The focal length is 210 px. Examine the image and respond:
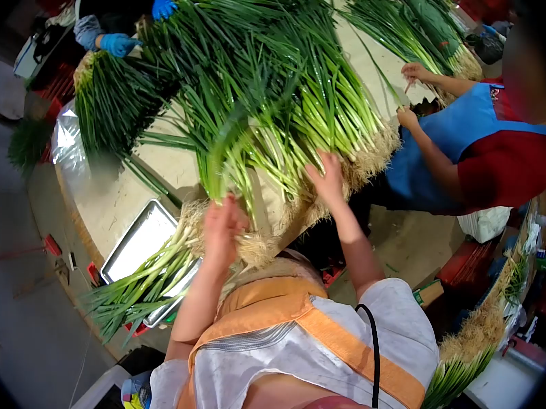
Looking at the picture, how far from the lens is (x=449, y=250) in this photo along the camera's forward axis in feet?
4.917

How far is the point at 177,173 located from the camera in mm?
621

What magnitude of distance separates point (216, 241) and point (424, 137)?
2.065 ft

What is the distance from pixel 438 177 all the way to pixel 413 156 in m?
0.229

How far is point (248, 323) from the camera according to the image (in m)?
0.252

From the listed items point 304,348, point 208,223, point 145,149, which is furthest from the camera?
point 145,149

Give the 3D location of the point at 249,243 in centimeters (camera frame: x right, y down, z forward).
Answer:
(-3.9, 6.5, 34.6)

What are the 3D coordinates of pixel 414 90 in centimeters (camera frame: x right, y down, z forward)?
(61.5, -49.1, 66.0)

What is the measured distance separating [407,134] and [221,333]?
0.910 meters

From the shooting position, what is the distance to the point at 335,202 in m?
0.447

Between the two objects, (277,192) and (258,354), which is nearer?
(258,354)

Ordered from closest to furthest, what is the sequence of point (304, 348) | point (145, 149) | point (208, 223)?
point (304, 348) < point (208, 223) < point (145, 149)

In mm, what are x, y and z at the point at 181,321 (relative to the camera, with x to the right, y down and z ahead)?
(-168, 219, 322)

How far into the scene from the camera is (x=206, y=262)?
12.68 inches

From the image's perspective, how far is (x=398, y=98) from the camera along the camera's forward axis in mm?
649

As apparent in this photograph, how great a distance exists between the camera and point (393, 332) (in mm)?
191

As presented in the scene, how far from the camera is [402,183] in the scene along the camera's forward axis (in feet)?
2.530

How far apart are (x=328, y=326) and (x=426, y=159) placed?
0.591m

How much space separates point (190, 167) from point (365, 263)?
550mm

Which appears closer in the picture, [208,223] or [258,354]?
[258,354]

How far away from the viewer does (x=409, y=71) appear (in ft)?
1.818

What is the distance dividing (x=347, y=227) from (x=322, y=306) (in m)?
0.212

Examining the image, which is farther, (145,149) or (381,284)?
(145,149)
